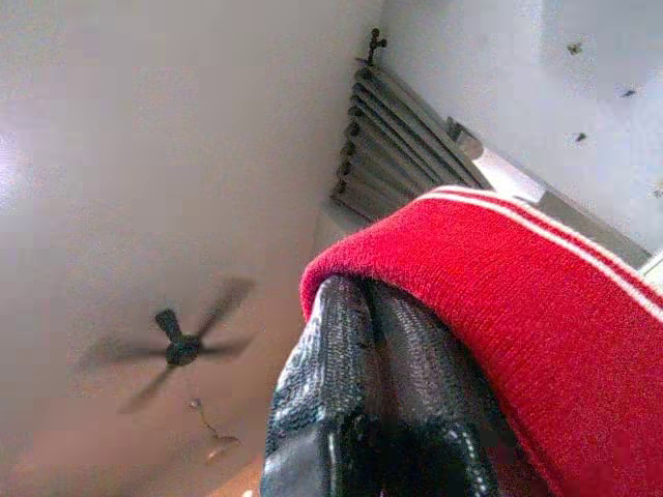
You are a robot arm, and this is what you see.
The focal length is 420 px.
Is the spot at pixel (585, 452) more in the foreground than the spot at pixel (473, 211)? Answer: yes
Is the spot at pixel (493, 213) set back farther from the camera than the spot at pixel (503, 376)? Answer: yes
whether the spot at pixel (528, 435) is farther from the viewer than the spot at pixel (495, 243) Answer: no
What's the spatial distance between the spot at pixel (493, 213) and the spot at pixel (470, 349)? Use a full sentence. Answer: The distance separating the spot at pixel (493, 213) and the spot at pixel (470, 349) is roughly 1.5 inches.
